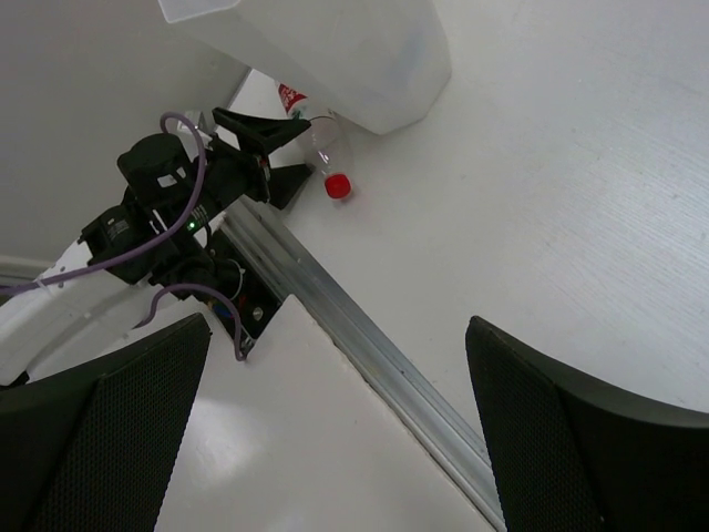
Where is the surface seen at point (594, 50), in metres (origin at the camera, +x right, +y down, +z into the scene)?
(0.251, -0.233, 0.449)

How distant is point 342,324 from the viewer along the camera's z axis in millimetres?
567

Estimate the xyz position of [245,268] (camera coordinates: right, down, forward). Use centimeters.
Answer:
(-16.9, -0.6, 66.9)

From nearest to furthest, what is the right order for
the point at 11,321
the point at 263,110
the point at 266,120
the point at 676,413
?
the point at 676,413 < the point at 11,321 < the point at 266,120 < the point at 263,110

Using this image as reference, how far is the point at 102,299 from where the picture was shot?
1.672 ft

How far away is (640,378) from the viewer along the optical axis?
1.260ft

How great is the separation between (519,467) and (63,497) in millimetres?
94

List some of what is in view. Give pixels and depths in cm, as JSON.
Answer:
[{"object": "bin", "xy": [332, 44], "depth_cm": 38.5}]

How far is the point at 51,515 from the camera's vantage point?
2.93 inches

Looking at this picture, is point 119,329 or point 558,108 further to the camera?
point 119,329

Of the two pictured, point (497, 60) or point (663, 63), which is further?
point (497, 60)

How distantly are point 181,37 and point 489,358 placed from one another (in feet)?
2.595

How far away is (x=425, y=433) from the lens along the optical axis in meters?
0.484

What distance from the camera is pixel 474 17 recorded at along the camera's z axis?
0.531 metres

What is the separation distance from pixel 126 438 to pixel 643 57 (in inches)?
20.95

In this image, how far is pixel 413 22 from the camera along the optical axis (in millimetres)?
430

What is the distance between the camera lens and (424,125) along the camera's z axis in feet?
1.791

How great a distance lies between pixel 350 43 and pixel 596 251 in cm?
30.5
